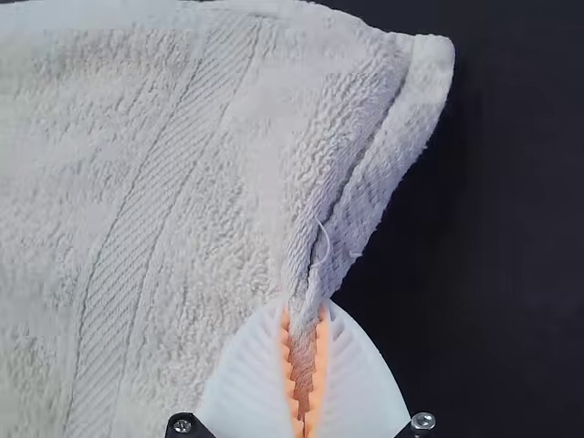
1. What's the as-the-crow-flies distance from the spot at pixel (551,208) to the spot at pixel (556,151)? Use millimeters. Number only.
21
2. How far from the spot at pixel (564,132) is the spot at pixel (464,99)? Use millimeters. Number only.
38
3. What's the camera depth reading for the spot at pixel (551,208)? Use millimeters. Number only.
140
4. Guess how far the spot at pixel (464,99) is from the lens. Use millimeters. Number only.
153
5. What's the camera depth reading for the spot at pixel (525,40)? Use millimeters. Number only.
158
